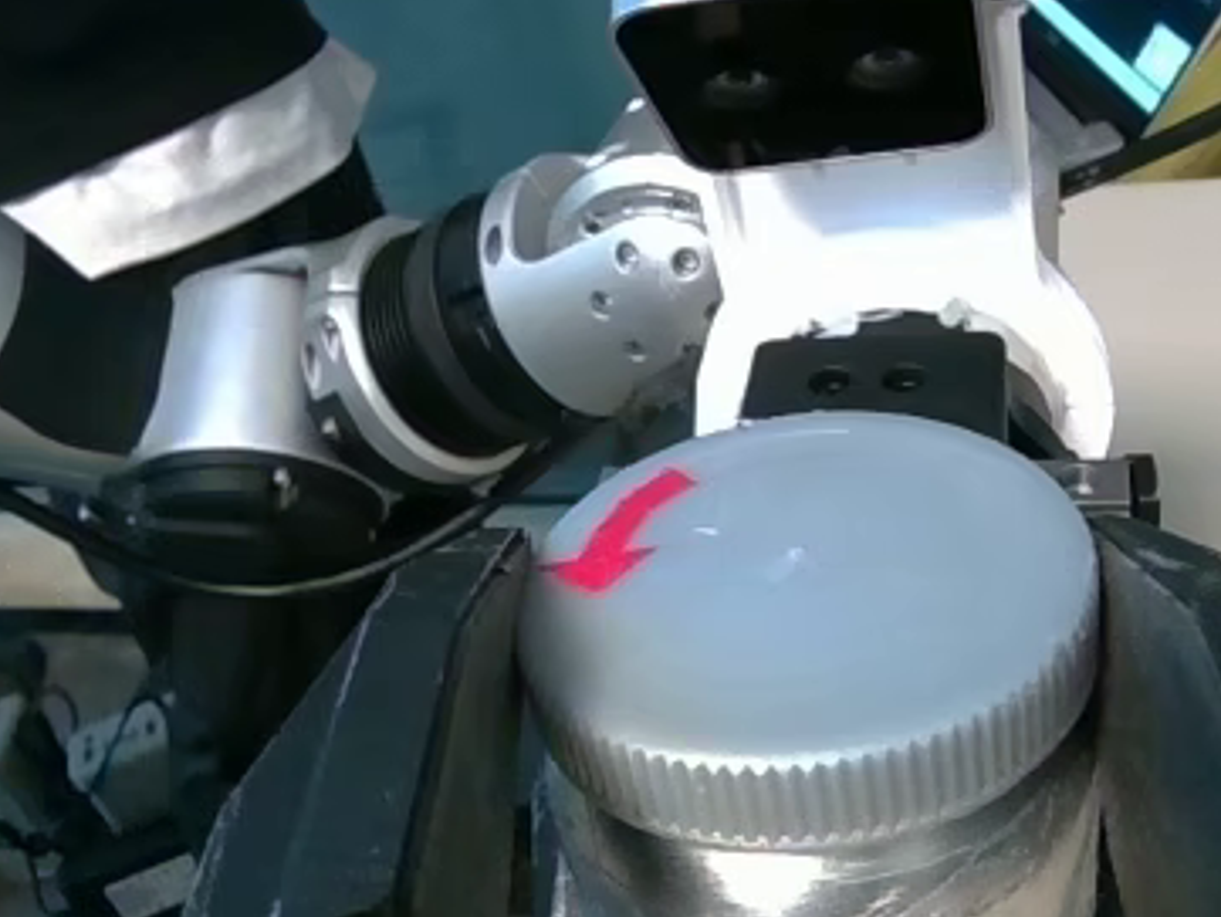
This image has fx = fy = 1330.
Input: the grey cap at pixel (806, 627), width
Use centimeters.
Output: About 5.1 centimeters.
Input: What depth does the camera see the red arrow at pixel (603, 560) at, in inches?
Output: About 5.1 inches.
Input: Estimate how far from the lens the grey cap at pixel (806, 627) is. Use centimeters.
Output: About 11.6 centimeters.
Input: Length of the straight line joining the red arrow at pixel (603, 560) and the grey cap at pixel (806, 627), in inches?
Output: About 0.9 inches.
